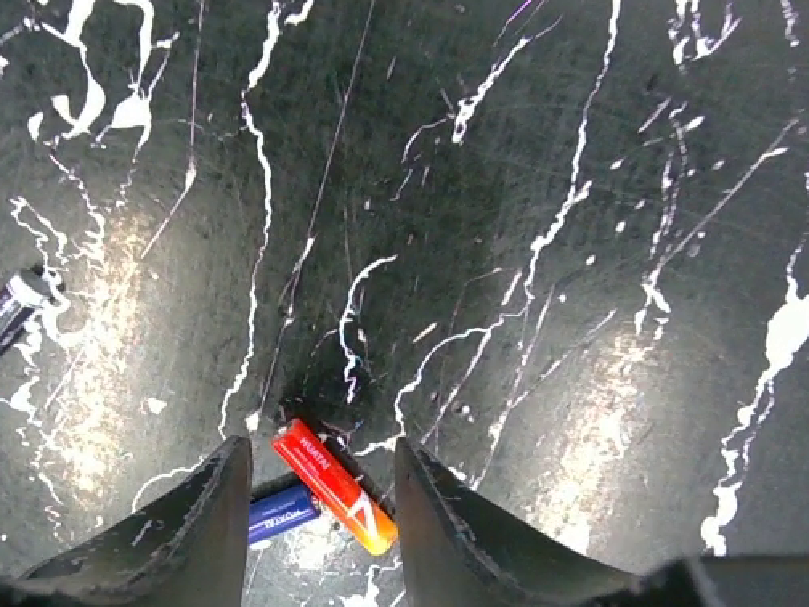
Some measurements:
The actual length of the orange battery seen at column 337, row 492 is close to 1.7 inches.
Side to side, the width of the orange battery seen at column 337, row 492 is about 0.4 inches.
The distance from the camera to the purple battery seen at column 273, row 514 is 6.6 inches.
